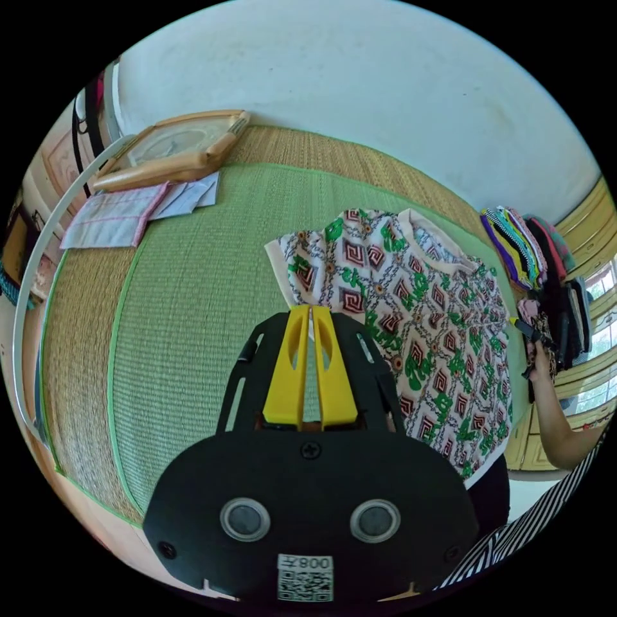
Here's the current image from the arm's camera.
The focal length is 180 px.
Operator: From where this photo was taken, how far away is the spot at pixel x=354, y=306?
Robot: 30.8 cm
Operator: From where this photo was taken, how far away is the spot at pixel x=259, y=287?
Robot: 28.8 cm
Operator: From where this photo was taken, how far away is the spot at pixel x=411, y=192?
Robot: 50.2 cm
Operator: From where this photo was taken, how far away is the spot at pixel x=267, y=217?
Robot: 32.7 cm
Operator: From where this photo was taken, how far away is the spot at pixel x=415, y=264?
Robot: 38.7 cm
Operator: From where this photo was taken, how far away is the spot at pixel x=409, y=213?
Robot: 43.0 cm
